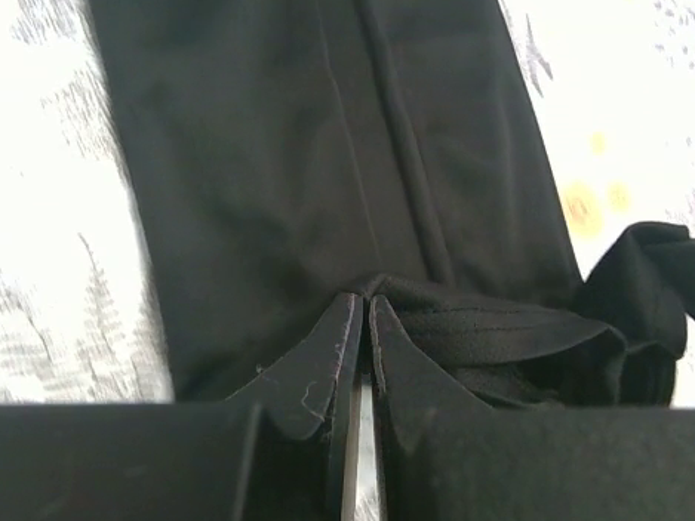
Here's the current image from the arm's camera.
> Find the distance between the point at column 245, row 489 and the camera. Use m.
0.042 metres
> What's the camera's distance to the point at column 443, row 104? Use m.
0.301 metres
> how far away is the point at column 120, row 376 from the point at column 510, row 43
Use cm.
28.1 centimetres
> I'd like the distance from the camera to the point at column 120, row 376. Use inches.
8.1 inches
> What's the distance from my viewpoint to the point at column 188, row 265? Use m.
0.223 metres
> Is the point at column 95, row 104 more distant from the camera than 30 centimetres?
no
